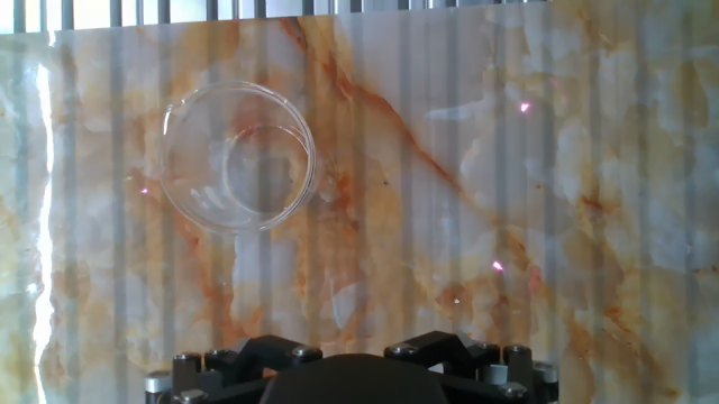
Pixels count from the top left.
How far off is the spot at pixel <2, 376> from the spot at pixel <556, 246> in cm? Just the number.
47
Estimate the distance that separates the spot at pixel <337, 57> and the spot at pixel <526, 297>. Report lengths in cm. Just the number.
26
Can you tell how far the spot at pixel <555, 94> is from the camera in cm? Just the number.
43
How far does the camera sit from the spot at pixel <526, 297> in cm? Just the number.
43
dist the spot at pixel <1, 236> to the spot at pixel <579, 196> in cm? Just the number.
48
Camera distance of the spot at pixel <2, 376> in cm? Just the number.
42
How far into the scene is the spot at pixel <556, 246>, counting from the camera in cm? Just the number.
43
